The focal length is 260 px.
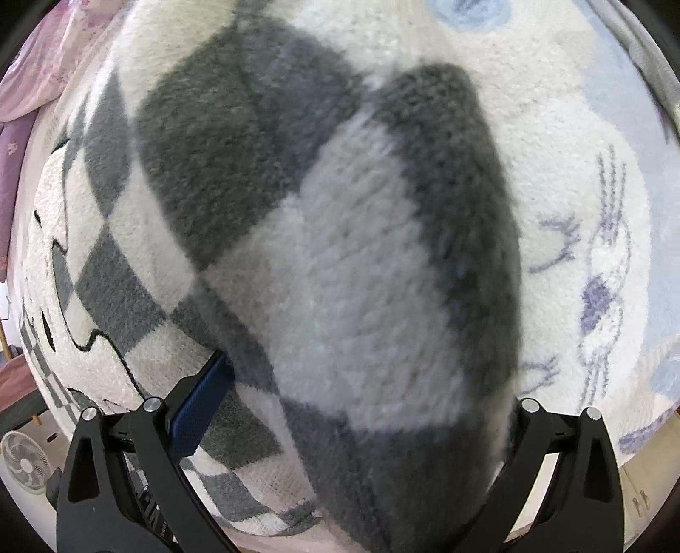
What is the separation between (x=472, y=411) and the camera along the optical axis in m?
0.04
